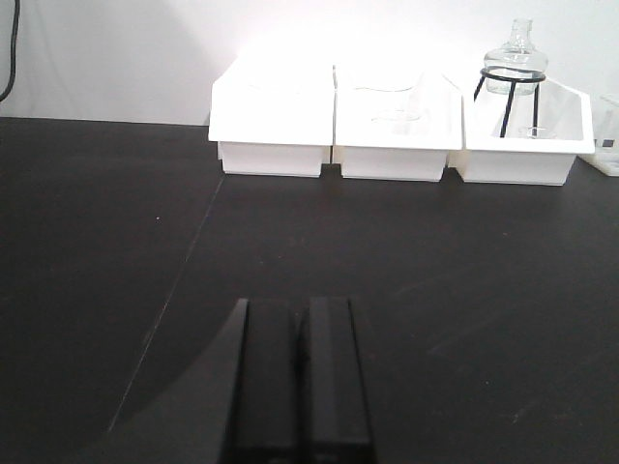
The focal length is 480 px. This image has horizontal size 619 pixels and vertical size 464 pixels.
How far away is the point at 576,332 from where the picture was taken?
0.372 m

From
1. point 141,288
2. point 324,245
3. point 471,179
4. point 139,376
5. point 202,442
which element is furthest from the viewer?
point 471,179

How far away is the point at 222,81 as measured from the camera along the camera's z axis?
617 mm

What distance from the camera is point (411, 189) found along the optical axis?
0.602 meters

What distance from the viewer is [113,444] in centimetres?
6.6

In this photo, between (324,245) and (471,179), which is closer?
(324,245)

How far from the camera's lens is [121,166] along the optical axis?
2.104ft

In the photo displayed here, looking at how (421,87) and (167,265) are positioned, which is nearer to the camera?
(167,265)

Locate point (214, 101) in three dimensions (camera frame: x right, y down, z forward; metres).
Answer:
(-0.106, -0.140, 0.603)

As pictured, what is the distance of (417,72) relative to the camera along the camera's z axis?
74.9 cm

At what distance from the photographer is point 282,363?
0.299 ft

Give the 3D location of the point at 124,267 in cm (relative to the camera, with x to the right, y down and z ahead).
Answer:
(-15.7, 5.0, 43.3)

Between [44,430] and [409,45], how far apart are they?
27.27 inches

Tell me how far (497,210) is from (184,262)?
0.360 meters

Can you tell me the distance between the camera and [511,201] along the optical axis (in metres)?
0.580

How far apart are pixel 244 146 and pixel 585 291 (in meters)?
0.405

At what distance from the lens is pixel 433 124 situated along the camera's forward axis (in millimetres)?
592

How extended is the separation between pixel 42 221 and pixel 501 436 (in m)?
0.461

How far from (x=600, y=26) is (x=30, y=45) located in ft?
2.901

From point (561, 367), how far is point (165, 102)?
0.689 metres

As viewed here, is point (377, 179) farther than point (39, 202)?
Yes

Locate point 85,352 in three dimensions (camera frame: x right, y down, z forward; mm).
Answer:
(-151, 100, 342)

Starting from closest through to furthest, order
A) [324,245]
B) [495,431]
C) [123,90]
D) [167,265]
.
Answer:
[495,431] < [167,265] < [324,245] < [123,90]
